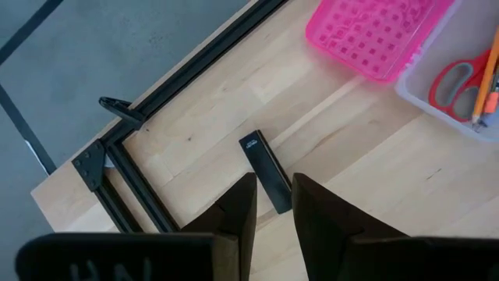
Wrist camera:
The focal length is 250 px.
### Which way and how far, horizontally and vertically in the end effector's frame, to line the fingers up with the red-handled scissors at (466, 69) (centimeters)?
Move 27.3 cm right and 3.3 cm up.

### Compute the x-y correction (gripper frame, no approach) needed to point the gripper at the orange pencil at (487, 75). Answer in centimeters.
Shift 28.6 cm right and 2.8 cm up.

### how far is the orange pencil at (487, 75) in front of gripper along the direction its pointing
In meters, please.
Close to 0.230 m.

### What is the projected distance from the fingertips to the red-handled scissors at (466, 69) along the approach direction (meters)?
The red-handled scissors at (466, 69) is 0.248 m ahead.

